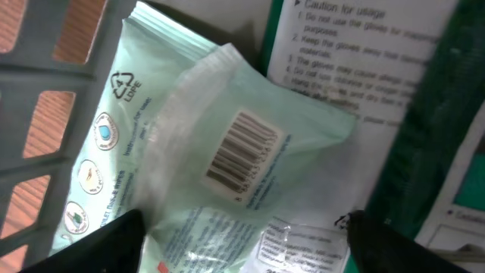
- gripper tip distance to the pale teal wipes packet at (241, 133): 37 mm
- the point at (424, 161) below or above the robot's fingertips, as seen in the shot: above
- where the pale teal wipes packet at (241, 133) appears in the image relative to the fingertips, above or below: above
